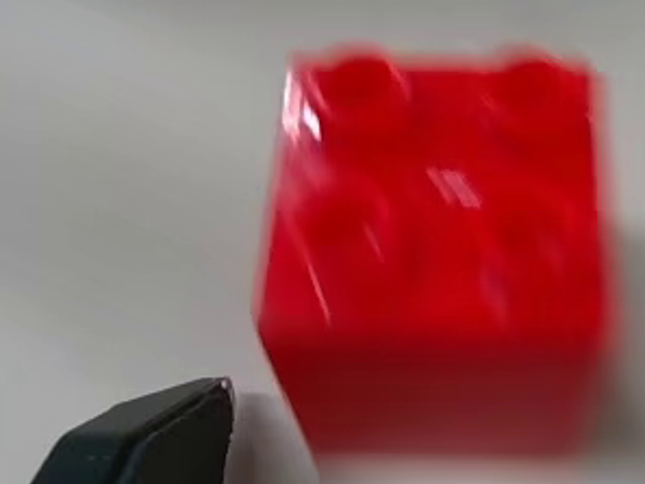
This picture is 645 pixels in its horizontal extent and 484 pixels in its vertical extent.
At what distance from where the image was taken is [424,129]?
8.7cm

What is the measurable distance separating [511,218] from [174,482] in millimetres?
40

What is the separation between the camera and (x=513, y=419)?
86mm

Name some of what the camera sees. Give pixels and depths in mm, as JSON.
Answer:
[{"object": "red cube", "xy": [441, 278], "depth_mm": 78}]

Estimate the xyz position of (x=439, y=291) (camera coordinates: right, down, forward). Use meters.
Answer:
(0.011, 0.005, 0.077)

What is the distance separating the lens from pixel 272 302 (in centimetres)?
7.9

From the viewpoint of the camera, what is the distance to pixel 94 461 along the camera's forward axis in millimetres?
74

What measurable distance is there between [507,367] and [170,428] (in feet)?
0.11

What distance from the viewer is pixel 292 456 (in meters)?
0.10

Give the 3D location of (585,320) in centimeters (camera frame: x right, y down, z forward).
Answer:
(2.3, 0.7, 7.4)

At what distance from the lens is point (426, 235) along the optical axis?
80 millimetres

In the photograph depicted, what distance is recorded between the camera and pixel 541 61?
8.8 cm

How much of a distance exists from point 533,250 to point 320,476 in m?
0.04

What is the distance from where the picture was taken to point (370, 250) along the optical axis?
80mm
